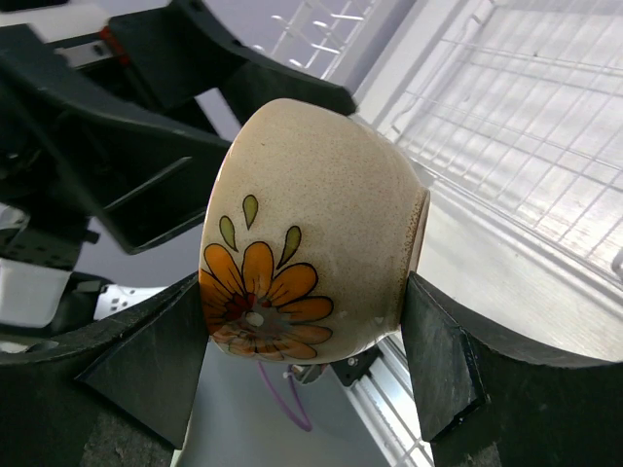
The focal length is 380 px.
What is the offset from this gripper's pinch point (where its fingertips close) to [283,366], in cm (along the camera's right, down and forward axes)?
(-5.1, 19.6, 45.9)

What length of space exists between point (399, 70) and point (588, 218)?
0.411m

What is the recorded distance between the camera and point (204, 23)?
21.5 cm

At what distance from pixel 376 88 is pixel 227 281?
64.6 centimetres

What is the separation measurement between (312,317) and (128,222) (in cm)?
9.9

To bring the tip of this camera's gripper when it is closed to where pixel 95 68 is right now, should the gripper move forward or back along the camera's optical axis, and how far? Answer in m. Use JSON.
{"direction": "forward", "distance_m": 0.036}

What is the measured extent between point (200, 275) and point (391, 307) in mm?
66

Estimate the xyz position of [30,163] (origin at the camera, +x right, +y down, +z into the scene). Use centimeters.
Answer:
(-18.0, -4.2, 23.6)

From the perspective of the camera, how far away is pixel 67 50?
17.5 cm

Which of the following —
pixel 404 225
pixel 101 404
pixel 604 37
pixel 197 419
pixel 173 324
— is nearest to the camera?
pixel 101 404

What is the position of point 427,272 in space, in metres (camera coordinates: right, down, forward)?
(0.137, 0.052, 0.483)

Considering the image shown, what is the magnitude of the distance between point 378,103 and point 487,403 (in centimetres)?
65.9

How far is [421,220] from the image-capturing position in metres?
0.135

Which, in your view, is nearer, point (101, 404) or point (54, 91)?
point (101, 404)

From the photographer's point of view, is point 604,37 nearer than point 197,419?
Yes

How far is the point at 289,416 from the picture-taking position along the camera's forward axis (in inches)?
22.27

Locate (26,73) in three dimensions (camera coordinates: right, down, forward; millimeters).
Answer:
(-110, -60, 142)

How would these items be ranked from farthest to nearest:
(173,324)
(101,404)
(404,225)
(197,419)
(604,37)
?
(197,419) > (604,37) > (404,225) > (173,324) > (101,404)

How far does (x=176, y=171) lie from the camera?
0.155 metres

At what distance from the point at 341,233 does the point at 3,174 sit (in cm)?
22.4

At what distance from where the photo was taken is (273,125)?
0.429 feet

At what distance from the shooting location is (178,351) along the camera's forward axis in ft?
0.365

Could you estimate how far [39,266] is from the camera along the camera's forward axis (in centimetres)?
31.2

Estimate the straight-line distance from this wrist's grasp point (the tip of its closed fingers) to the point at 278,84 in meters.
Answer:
0.117

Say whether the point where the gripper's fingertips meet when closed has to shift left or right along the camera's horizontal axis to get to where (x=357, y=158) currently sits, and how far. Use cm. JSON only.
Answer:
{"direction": "right", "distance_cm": 1.8}

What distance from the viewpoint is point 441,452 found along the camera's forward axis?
96 mm
